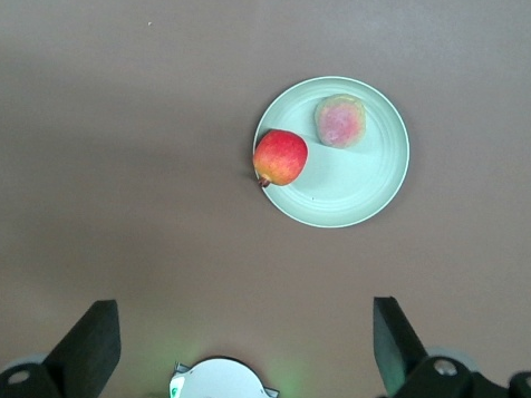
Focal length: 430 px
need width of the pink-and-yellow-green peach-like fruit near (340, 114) About 6.8 centimeters
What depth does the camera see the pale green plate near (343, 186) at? About 65.5 centimeters
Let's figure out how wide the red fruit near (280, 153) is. About 7.2 centimeters
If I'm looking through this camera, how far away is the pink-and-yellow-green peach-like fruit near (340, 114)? About 57.7 centimeters
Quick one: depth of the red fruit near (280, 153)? About 58.2 centimeters
